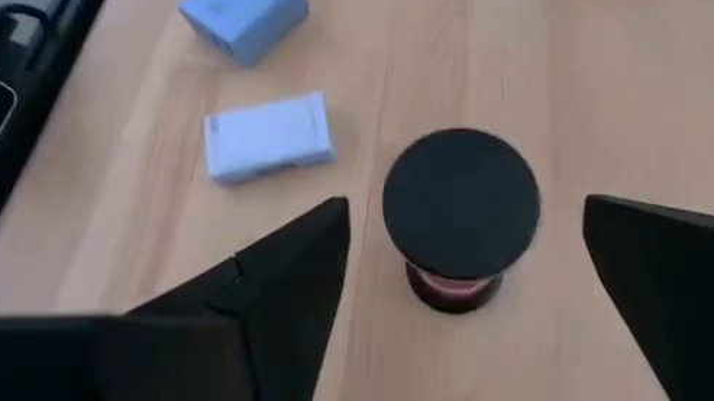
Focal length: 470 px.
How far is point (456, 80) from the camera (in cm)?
27.1
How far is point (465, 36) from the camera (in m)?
0.28
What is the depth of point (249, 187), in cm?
24.5
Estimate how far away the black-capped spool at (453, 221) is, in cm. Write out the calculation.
Real span ≈ 4.4 cm
Edge pixels: (395, 245), (536, 187)
Apparent span = √((536 - 395)² + (245 - 187)²) = 152 px
Distance from the camera = focal length × real span / apparent span = 470 × 4.4 / 152 = 13.6 cm
